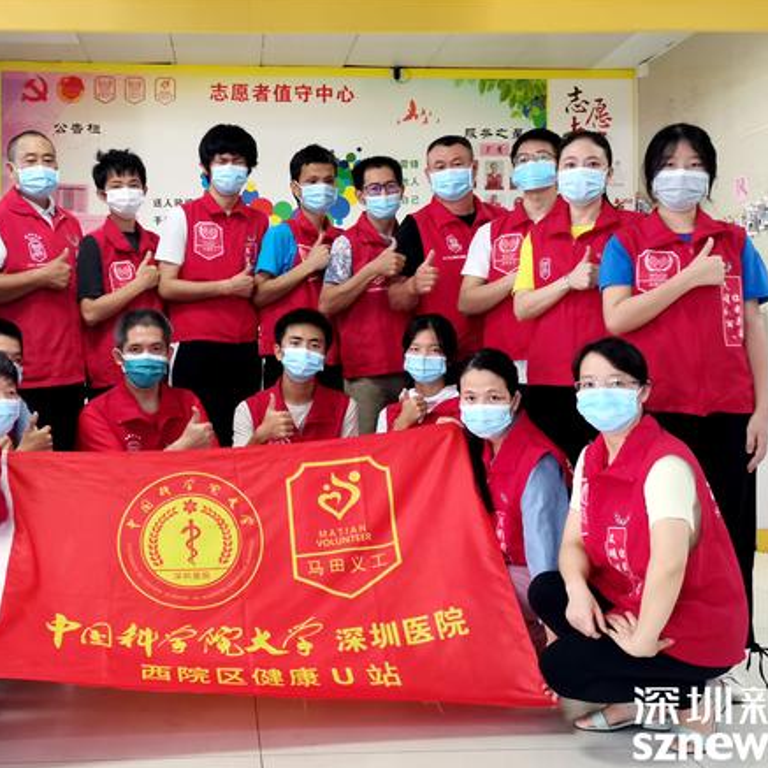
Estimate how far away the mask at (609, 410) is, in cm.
255.0
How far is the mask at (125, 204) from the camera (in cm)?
358.0
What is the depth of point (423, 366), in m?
3.410
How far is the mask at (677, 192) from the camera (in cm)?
304.0
